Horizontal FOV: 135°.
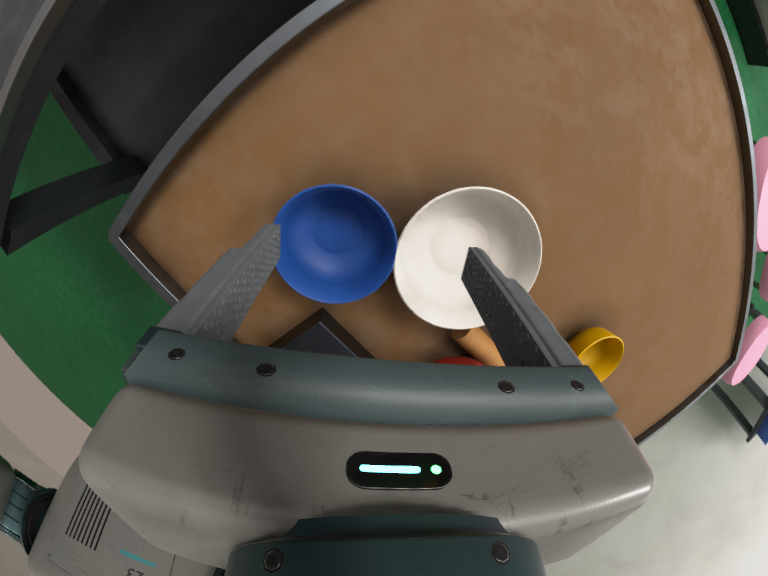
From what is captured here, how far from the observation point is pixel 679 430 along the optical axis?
190.2 cm

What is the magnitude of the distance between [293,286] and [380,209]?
0.337 ft

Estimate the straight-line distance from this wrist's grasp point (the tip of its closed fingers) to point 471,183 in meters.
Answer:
0.15

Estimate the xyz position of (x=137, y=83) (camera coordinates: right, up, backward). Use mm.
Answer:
(-579, 481, -505)

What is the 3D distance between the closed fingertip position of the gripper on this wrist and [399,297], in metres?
0.15

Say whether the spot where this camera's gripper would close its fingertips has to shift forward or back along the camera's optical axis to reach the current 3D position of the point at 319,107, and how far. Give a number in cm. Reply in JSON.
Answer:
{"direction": "forward", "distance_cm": 4.7}

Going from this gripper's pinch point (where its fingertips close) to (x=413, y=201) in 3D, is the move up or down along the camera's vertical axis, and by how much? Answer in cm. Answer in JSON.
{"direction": "up", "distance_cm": 5.9}

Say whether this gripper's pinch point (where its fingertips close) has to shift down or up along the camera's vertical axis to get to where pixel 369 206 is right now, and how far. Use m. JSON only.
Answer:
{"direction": "up", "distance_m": 0.049}

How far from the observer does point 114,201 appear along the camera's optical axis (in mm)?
980

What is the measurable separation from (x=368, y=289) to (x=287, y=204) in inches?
4.04

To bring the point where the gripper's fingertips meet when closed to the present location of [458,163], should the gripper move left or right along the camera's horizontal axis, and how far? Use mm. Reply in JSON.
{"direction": "right", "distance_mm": 76}

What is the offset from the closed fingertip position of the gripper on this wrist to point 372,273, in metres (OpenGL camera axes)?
(-0.004, -0.010, -0.094)

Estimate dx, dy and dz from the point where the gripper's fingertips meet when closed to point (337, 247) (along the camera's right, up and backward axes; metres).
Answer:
(-0.039, 0.016, -0.106)

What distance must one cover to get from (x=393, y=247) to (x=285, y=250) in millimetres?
98

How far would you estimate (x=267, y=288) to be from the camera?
338 mm

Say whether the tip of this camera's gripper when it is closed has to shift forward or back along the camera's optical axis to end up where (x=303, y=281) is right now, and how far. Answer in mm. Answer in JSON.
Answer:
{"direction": "forward", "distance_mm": 88}

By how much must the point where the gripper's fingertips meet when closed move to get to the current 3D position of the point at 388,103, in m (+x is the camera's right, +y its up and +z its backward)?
(0.010, 0.139, -0.049)

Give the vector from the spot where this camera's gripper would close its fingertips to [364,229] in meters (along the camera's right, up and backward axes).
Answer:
(-0.012, 0.032, -0.097)

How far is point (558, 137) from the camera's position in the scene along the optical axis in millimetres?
272

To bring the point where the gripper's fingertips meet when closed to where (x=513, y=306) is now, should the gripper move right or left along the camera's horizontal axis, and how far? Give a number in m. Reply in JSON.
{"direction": "right", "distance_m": 0.065}
